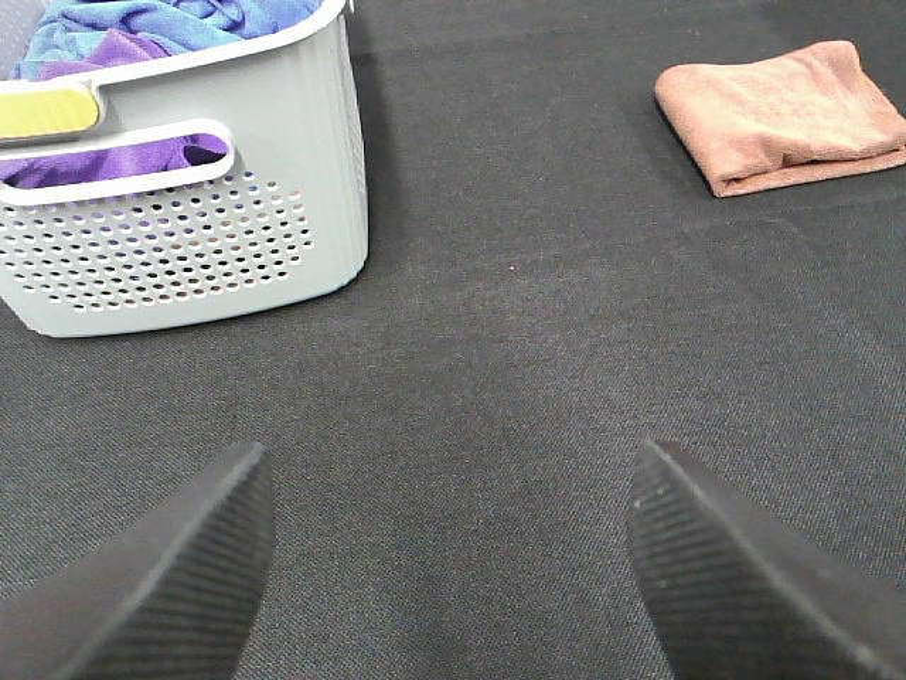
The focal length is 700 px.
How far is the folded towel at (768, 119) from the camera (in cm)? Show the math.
True span ≈ 17.1 cm
Opposite edges: (677, 135), (888, 100)
Span in pixels = sqrt((888 - 677)^2 + (135 - 100)^2) = 214 px
Depth = focal length * true span / span in pixels = 700 * 17.1 / 214 = 55.9 cm
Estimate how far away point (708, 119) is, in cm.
54.6
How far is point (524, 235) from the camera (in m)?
0.509
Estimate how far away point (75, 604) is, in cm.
7.1
